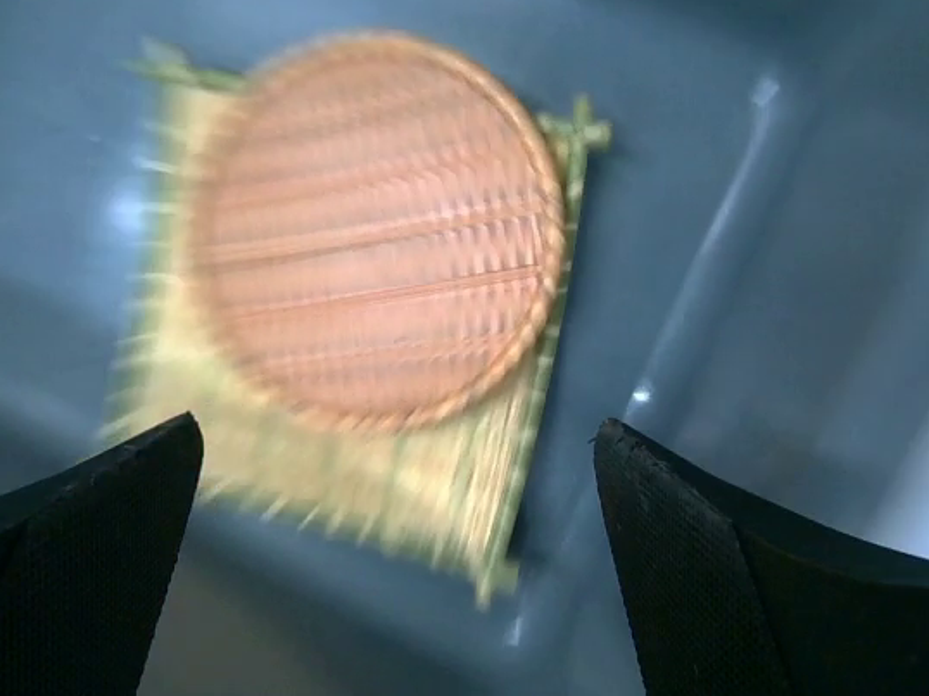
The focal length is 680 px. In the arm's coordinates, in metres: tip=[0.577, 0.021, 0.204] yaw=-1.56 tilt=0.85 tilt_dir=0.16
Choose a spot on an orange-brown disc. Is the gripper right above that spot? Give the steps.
Orange-brown disc: at (379, 218)
Spot straight below the gripper: (468, 374)
Gap right in the image ≈ -0.042 m
Gap up in the image ≈ 0.070 m
Image right, in the arm's axes = (cos(yaw), sin(yaw)) = (cos(-1.56), sin(-1.56)) = (0.011, -1.000)
Image up, in the arm's axes = (-sin(yaw), cos(yaw)) = (1.000, 0.011)
Move = gap right * image right + gap up * image up = -0.042 * (0.011, -1.000) + 0.070 * (1.000, 0.011) = (0.070, 0.043) m
Target = tip + move = (0.577, 0.021) + (0.070, 0.043) = (0.647, 0.064) m
Distance to move = sqrt(0.070^2 + 0.043^2) = 0.082 m
Lined up (within 0.02 m)? 0.082 >= 0.02, so no
